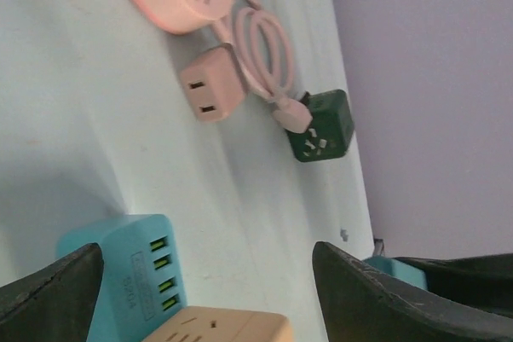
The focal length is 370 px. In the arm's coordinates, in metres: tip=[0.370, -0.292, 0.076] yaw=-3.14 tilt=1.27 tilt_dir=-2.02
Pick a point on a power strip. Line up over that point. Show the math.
Power strip: pixel (141, 298)
Where the gripper would land: (141, 250)
Gap right in the image ≈ 0.000 m
Gap up in the image ≈ -0.022 m
Image right, in the arm's axes = (cos(yaw), sin(yaw)) = (cos(-3.14), sin(-3.14)) = (-1.000, -0.002)
Image up, in the arm's axes = (-sin(yaw), cos(yaw)) = (0.002, -1.000)
Move = gap right × image right + gap up × image up = 0.000 × (-1.000, -0.002) + (-0.022) × (0.002, -1.000) = (0.000, 0.022) m
Goal = tip + move = (0.370, -0.292) + (0.000, 0.022) = (0.370, -0.270) m
Distance to move = √(0.000² + 0.022²) = 0.022 m
Lined up before the move (within 0.02 m)? 0.022 ≥ 0.02, so no
